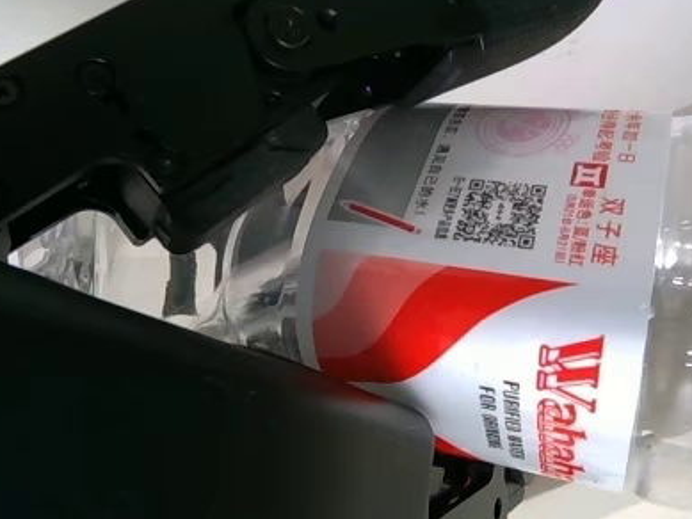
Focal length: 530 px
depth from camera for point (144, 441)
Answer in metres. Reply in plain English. Looking through the camera, point (144, 441) is about 0.056 metres away.
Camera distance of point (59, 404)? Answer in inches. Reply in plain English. In this image, the depth of point (59, 404) is roughly 2.0 inches.
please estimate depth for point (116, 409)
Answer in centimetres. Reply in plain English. The z-distance from the camera to point (116, 409) is 5.5 centimetres.
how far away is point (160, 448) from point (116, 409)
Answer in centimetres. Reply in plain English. The real-world distance between point (116, 409) and point (160, 448) is approximately 0.7 centimetres.
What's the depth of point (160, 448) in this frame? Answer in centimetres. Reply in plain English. The estimated depth of point (160, 448) from the camera is 5.7 centimetres.
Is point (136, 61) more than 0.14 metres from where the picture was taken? nope
